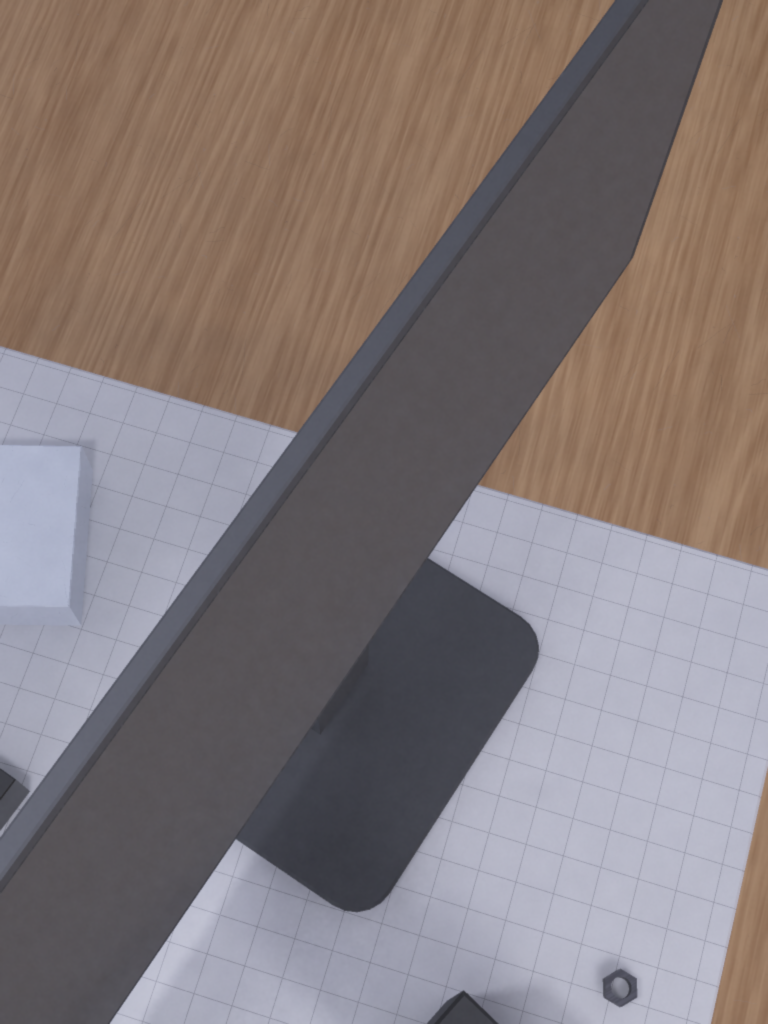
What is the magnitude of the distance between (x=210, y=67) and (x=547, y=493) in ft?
2.226

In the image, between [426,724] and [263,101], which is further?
[263,101]

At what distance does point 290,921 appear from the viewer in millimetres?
960

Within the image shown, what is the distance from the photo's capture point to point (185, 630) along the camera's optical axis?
495 mm

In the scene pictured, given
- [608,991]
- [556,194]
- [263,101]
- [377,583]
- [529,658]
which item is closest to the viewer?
[556,194]

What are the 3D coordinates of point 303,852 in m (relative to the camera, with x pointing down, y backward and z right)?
(0.211, -0.964, -0.050)

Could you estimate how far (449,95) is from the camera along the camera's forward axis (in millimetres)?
1902

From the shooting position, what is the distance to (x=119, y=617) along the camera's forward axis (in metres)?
1.022

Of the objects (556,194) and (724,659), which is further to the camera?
(724,659)

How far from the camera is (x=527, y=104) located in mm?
1900

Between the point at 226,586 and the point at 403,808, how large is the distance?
49.8 centimetres

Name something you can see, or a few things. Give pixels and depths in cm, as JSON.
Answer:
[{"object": "nut", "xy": [631, 985], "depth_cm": 94.2}]

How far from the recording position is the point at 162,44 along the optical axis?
6.295ft

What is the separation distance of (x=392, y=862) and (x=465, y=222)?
0.529 metres

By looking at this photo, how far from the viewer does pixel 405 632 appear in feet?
3.321

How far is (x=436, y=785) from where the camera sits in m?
0.980

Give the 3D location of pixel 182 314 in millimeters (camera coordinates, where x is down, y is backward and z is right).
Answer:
(-228, -1797, -232)

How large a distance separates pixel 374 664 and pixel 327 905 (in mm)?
153
